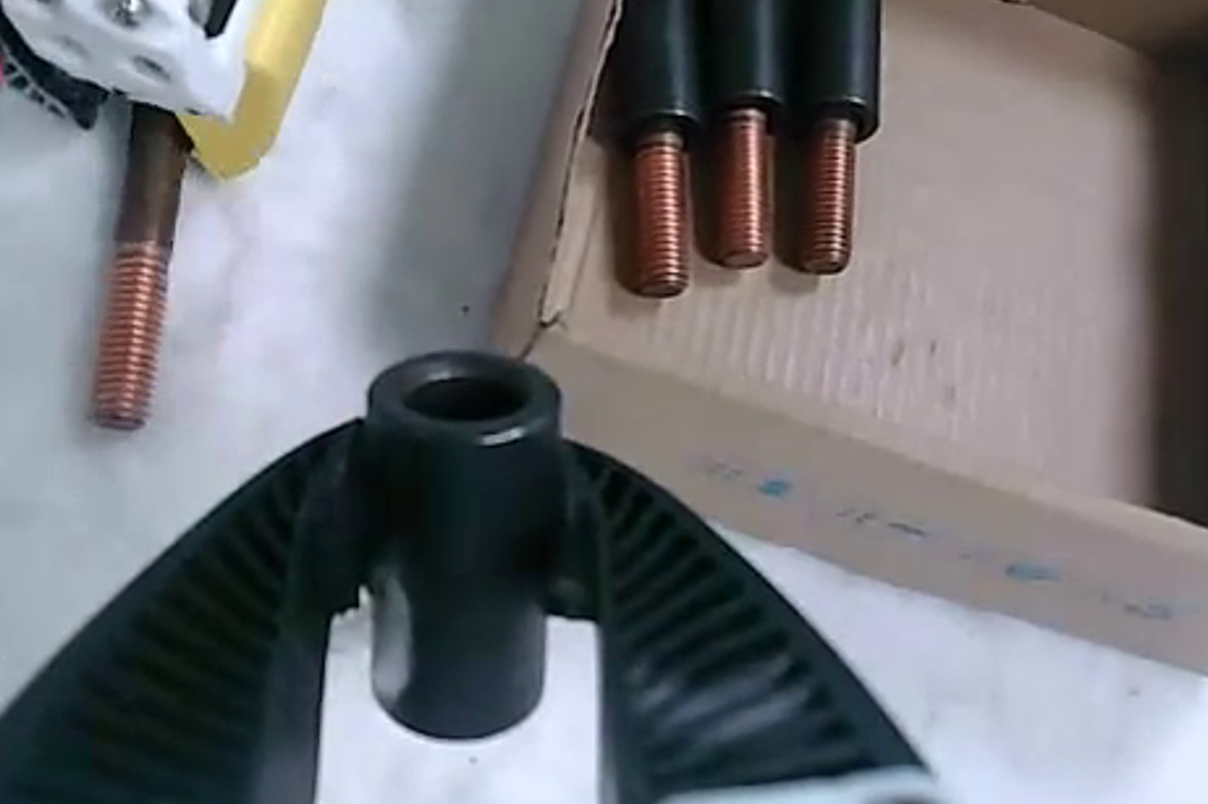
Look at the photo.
the black sleeve max extent:
0.041 meters
the black sleeve grip opening:
0.019 meters
the black sleeve z distance from camera:
0.118 meters
